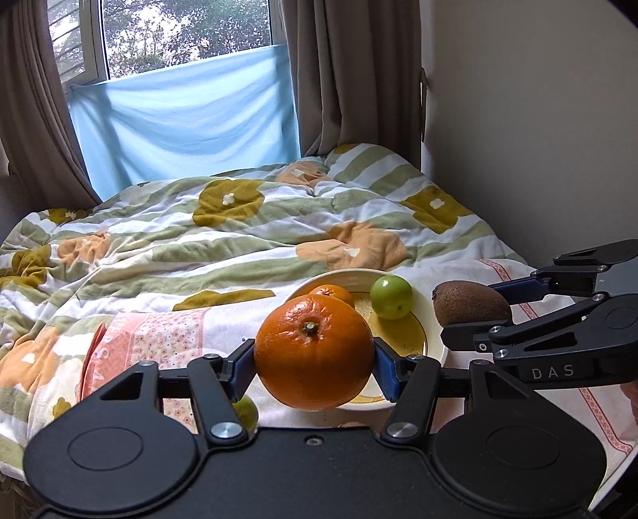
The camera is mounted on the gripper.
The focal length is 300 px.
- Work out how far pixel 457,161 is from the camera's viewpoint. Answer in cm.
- About 113.9 centimetres.
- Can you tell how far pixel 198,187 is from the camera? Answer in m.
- Depth: 1.045 metres.
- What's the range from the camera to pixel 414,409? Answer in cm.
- Around 7.0 centimetres.
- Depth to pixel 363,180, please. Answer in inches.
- Pixel 363,180 sits about 43.3 inches away.
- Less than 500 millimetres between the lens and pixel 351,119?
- No
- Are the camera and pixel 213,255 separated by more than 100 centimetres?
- No
